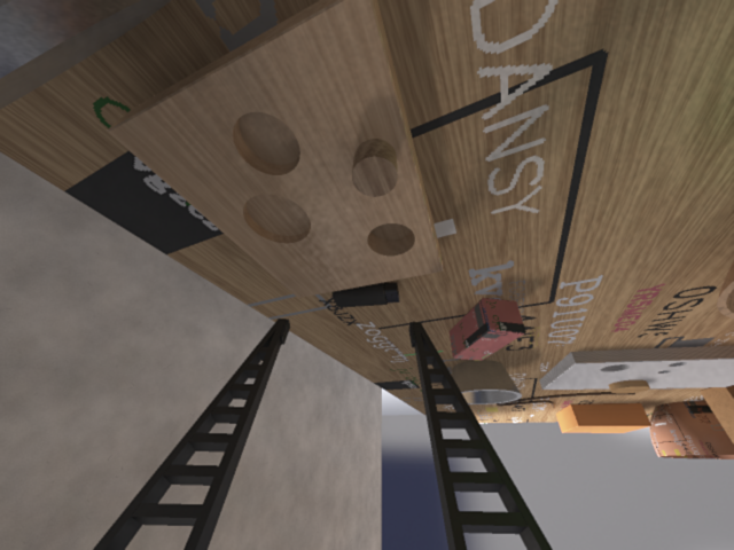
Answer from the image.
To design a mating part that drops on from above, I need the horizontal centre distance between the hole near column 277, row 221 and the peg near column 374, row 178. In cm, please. about 5 centimeters
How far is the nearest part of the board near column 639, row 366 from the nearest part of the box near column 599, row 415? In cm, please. about 16 centimeters
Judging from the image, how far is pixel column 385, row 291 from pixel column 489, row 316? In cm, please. about 7 centimeters
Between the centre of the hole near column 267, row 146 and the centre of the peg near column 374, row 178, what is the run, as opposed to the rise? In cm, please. about 4 centimeters
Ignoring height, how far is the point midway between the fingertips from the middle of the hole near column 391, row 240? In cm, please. about 6 centimeters
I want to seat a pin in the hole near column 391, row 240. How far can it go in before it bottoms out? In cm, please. about 1 centimeter
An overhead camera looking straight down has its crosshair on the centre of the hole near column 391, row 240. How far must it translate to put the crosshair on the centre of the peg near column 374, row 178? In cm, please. about 4 centimeters
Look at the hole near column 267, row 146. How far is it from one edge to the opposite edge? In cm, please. about 2 centimeters
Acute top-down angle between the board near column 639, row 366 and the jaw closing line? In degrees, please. about 13 degrees
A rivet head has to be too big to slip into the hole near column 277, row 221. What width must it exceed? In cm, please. about 3 centimeters
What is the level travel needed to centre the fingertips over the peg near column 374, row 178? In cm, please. about 10 centimeters
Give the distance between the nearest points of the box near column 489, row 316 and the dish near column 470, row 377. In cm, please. about 7 centimeters
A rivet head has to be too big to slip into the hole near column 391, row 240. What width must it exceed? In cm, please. about 2 centimeters
